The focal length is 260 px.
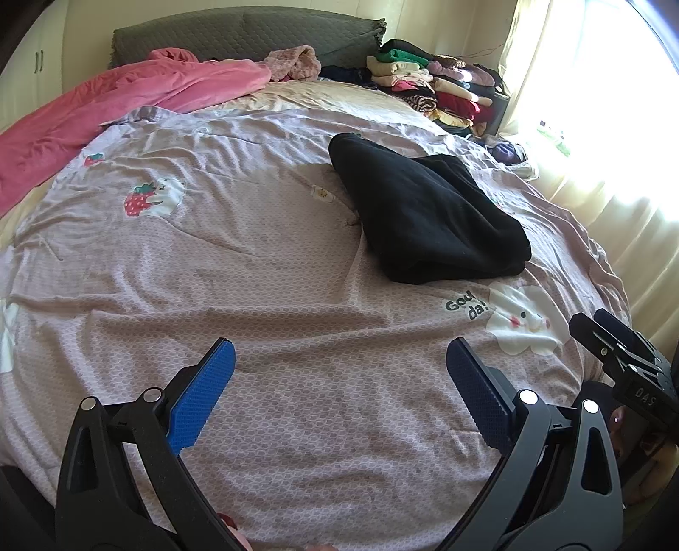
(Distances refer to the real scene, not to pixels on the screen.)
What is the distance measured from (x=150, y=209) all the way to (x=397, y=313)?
286 mm

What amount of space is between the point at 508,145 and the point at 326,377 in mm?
1815

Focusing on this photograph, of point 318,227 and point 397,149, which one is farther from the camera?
point 397,149

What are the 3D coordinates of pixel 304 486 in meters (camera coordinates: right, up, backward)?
(-0.019, -0.123, -0.110)

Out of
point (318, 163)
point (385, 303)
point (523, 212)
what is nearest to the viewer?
point (385, 303)

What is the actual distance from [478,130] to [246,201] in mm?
1961

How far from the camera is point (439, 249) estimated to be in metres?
0.206

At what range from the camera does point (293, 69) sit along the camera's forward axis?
1235mm

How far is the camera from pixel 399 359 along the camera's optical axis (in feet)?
0.580

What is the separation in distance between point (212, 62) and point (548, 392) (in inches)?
55.39

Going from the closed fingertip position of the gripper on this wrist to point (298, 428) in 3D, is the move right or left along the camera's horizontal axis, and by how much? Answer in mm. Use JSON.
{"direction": "left", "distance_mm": 24}

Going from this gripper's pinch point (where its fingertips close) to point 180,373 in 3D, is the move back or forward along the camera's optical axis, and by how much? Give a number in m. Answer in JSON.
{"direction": "back", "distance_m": 0.053}

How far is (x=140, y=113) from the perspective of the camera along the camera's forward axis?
458 mm

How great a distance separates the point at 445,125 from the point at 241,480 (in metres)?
1.943

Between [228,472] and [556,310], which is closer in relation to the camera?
[228,472]

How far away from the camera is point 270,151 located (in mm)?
373

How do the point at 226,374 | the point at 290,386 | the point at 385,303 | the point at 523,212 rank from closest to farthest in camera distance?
the point at 226,374 → the point at 290,386 → the point at 385,303 → the point at 523,212

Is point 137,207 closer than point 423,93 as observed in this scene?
Yes

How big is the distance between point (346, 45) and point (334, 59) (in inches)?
6.47

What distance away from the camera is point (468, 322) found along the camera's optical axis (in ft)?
0.661

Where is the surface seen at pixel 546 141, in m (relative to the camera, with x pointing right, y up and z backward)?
(1.442, 0.901, -1.220)

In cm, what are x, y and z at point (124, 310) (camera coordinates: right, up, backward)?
(-16.4, -3.1, -14.9)

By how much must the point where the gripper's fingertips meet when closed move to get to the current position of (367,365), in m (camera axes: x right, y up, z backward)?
(0.019, -0.030, -0.039)

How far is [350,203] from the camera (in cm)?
30.9

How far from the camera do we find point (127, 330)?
139 millimetres

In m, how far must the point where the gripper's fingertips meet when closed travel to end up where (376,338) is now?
0.058

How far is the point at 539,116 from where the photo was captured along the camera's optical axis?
3.887 ft
